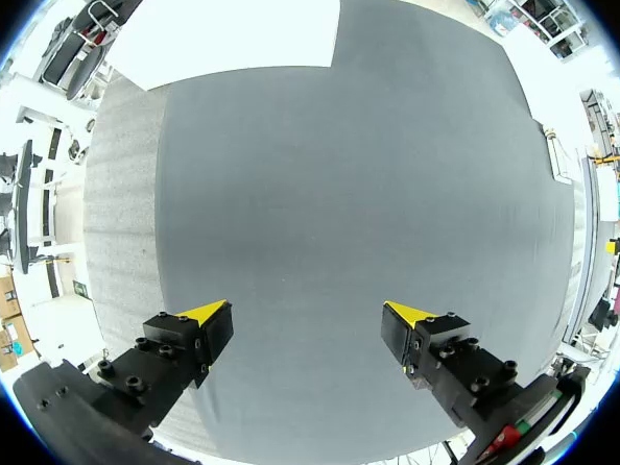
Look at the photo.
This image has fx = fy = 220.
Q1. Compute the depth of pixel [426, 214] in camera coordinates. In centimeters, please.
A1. Approx. 31.5 cm.

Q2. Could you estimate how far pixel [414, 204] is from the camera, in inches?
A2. Approx. 12.4 in.

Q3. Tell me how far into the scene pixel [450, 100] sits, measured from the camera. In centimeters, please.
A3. Approx. 30.7 cm.

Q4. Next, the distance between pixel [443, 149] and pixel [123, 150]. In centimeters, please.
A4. Approx. 67.7 cm.

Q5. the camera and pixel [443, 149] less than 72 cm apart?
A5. Yes.

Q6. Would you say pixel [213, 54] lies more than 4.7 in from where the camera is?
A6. Yes.

